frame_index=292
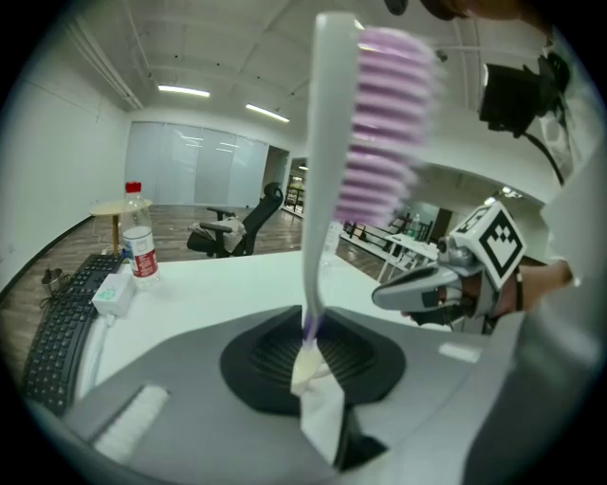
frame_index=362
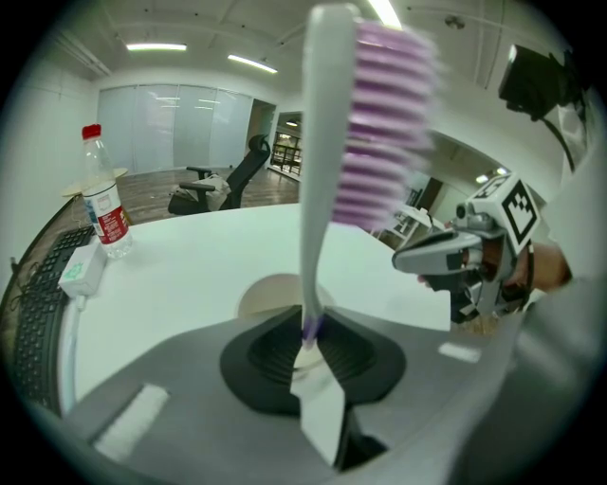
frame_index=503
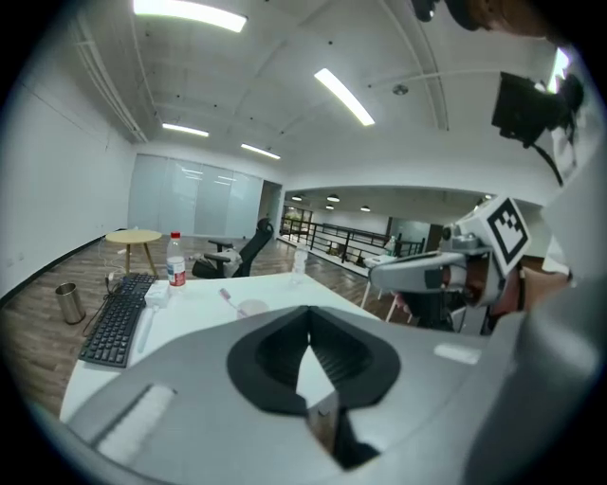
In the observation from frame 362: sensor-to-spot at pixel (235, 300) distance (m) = 0.18
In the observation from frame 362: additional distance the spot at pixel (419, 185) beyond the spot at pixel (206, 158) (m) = 1.22
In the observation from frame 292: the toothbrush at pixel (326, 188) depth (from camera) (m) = 0.06
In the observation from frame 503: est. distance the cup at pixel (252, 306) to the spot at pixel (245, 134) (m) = 5.39
